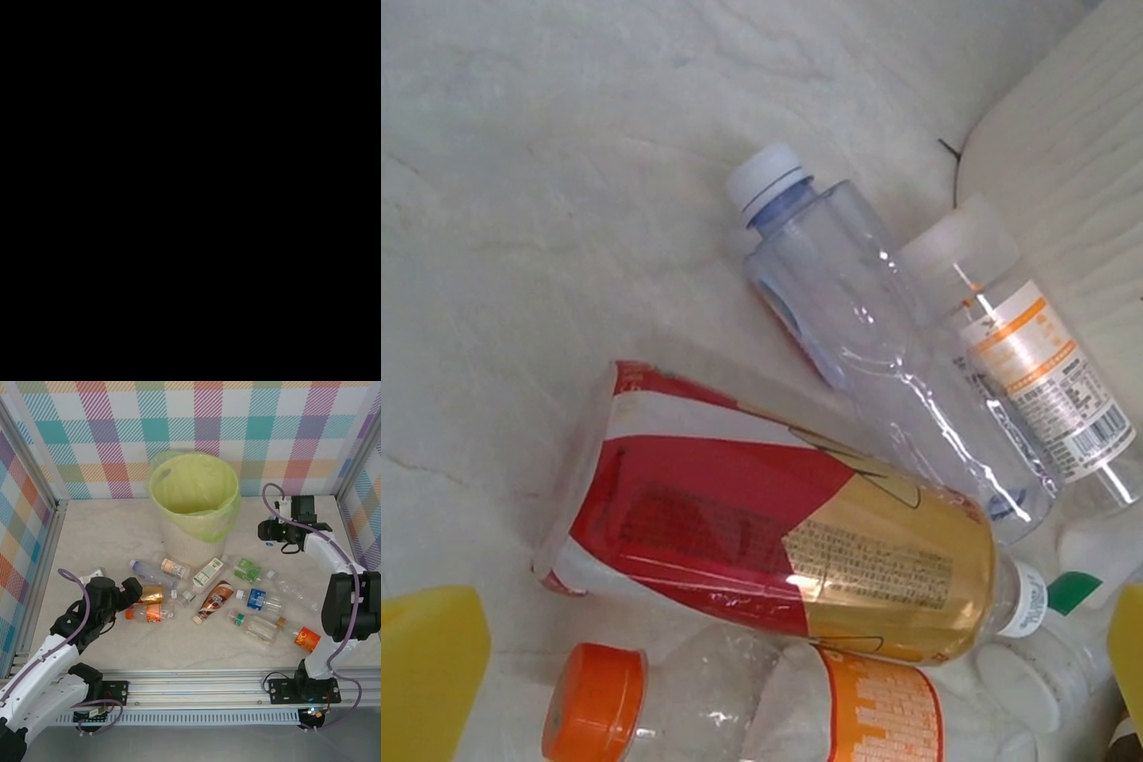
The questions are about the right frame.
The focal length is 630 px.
Ignore everything else; how wide is the red-and-gold-labelled bottle at pixel (772, 549)?
Options: 3.1 cm | 17.2 cm | 9.7 cm | 5.5 cm
5.5 cm
Guess how far the red-and-gold-labelled bottle at pixel (772, 549) is from the lens.
Options: 3.7 cm | 8.0 cm | 17.2 cm | 37.1 cm
17.2 cm
